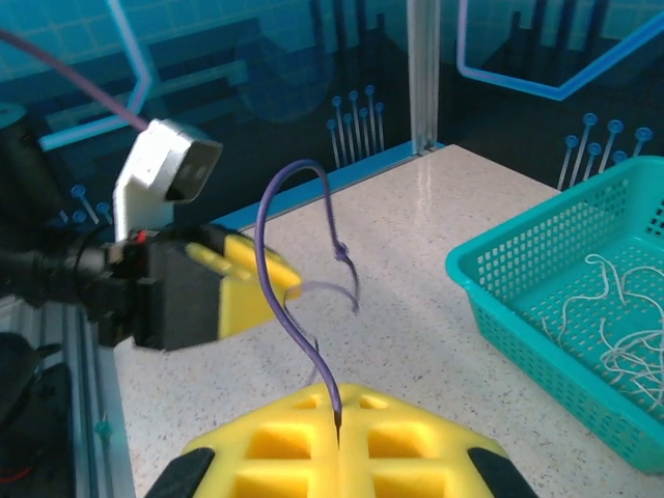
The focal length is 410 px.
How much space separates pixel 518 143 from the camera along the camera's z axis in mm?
697

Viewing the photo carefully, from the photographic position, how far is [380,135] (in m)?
0.846

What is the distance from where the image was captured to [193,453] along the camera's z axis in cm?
6.2

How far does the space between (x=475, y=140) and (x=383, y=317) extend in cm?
46.0

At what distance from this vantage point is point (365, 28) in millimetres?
715

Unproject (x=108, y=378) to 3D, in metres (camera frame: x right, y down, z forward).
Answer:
(-0.274, 0.152, 0.491)

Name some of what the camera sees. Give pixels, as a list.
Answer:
- thin dark-purple wire (313, 355)

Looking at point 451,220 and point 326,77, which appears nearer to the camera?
point 451,220

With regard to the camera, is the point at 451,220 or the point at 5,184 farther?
the point at 451,220

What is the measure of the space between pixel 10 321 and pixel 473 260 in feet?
2.144

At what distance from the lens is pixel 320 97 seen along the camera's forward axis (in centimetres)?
73.9

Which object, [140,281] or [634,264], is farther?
[634,264]

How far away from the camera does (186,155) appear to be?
9.21 inches

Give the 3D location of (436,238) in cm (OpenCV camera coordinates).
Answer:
(15.4, -2.3, 60.9)

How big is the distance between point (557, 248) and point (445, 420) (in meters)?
0.486

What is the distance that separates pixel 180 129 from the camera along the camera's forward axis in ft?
0.768

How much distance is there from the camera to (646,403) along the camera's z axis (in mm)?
371

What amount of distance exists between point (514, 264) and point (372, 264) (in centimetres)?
19.4
